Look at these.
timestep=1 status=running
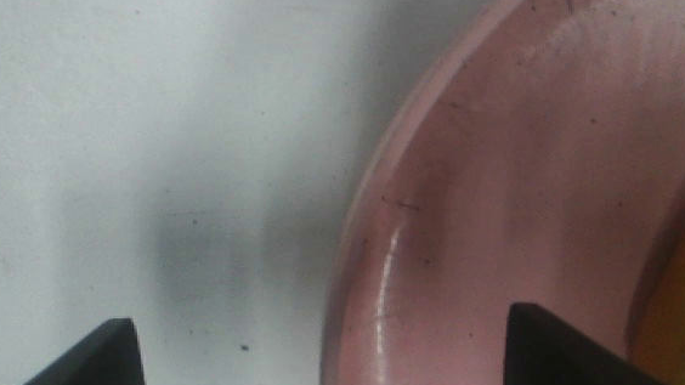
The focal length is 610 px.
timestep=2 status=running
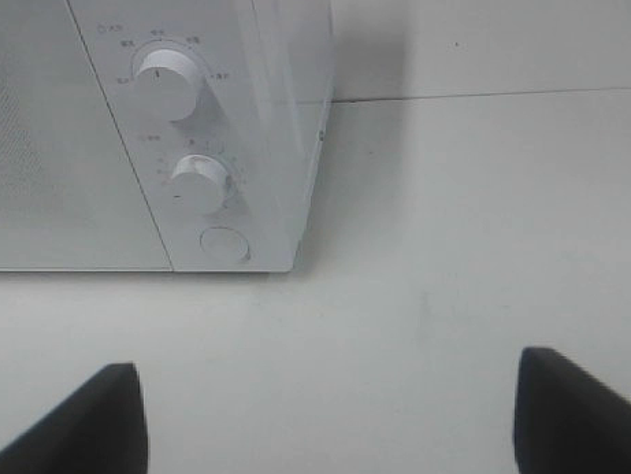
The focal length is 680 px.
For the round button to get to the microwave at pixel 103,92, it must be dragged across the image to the left.
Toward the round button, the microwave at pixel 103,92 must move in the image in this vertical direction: down.
